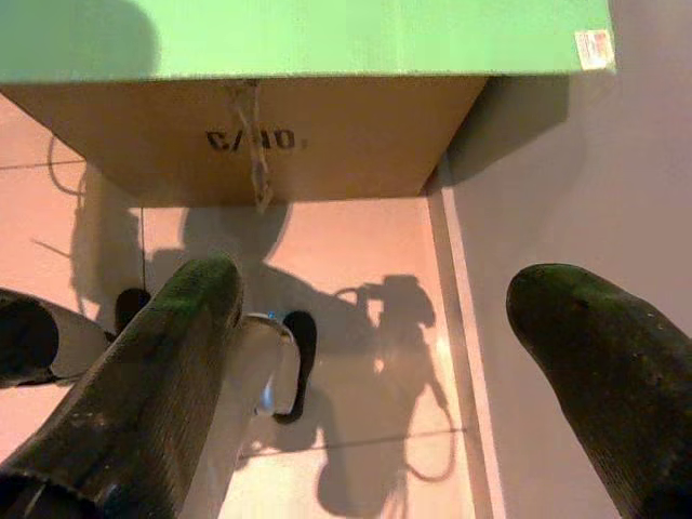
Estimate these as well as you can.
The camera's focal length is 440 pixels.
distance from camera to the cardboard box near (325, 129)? 51.1 centimetres
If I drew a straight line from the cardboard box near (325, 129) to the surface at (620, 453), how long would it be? 48.1 centimetres
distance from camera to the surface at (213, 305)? 8.1 centimetres
